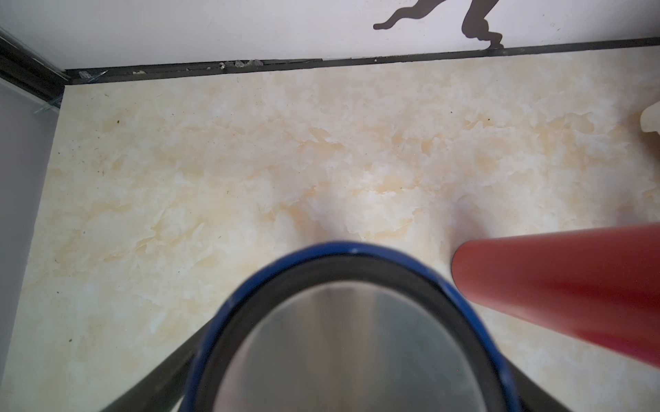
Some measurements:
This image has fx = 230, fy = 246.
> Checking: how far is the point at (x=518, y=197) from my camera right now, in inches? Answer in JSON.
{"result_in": 10.5}
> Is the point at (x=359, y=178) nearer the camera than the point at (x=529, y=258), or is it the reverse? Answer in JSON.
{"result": "point at (x=529, y=258)"}
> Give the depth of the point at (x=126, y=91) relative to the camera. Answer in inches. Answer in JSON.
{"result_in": 11.9}
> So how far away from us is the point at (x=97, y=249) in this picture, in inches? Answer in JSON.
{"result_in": 10.3}
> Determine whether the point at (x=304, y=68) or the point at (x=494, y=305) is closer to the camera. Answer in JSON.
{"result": "point at (x=494, y=305)"}
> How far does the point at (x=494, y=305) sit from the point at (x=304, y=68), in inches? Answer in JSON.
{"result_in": 12.8}
